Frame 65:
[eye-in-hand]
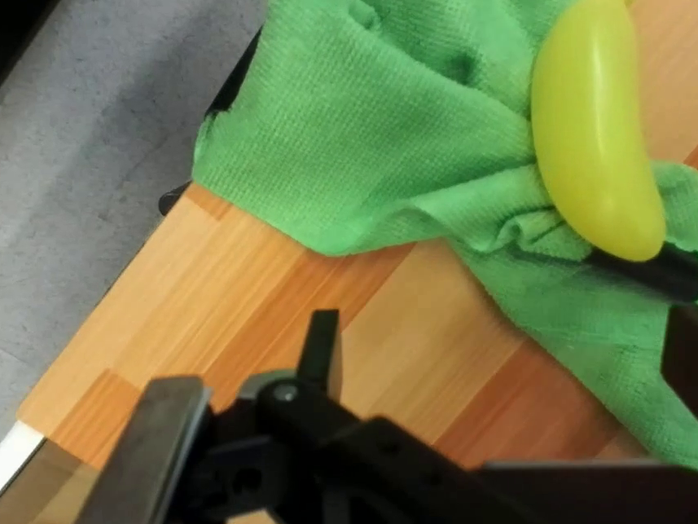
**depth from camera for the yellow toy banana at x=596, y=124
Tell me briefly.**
Roughly 17.3 cm from the viewpoint.

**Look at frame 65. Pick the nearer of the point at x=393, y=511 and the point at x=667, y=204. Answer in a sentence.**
The closer one is the point at x=393, y=511.

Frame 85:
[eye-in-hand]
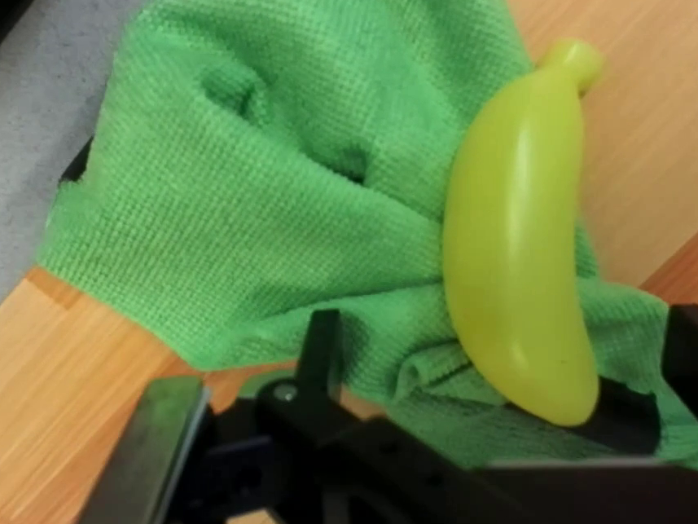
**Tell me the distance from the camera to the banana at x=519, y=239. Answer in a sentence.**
I'd say 13.5 cm.

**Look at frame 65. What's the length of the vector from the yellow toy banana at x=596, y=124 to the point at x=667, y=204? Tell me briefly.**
Just about 4.9 cm.

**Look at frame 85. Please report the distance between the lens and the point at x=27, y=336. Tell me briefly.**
19.0 cm, roughly.

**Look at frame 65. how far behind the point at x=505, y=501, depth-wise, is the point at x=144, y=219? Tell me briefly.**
69.9 cm.

